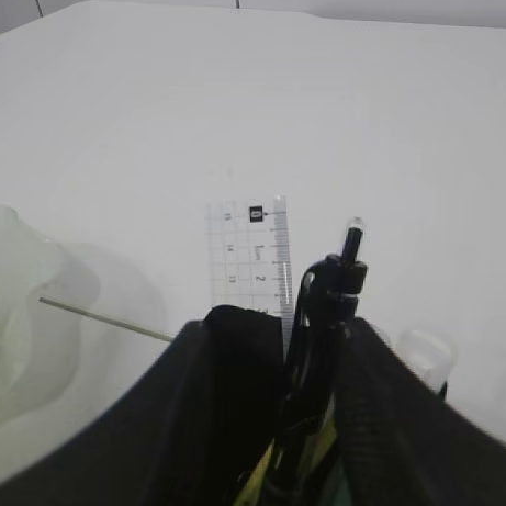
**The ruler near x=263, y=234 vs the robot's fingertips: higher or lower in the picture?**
The ruler near x=263, y=234 is higher in the picture.

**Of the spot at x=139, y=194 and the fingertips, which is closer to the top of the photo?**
The spot at x=139, y=194 is closer to the top edge than the fingertips.

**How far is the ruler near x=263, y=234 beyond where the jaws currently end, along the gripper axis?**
47 millimetres in the pointing direction.

